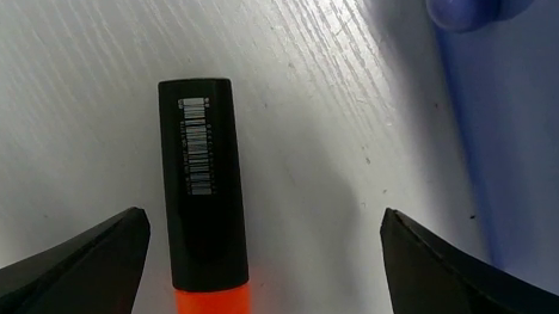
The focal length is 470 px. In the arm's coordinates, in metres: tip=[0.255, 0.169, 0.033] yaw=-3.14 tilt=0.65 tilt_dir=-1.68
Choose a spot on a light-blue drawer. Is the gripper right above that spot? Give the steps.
Light-blue drawer: pixel (528, 74)
Spot straight below the gripper: (260, 197)
Gap right in the image ≈ 0.063 m
Gap up in the image ≈ 0.047 m
Image right, in the arm's axes = (cos(yaw), sin(yaw)) = (cos(-3.14), sin(-3.14)) = (-1.000, -0.002)
Image up, in the arm's axes = (-sin(yaw), cos(yaw)) = (0.002, -1.000)
Move = gap right * image right + gap up * image up = 0.063 * (-1.000, -0.002) + 0.047 * (0.002, -1.000) = (-0.063, -0.047) m
New position = tip + move = (0.255, 0.169) + (-0.063, -0.047) = (0.192, 0.122) m
Distance to move = sqrt((-0.063)^2 + (-0.047)^2) = 0.079 m
Lined up (within 0.02 m)? 0.079 >= 0.02, so no
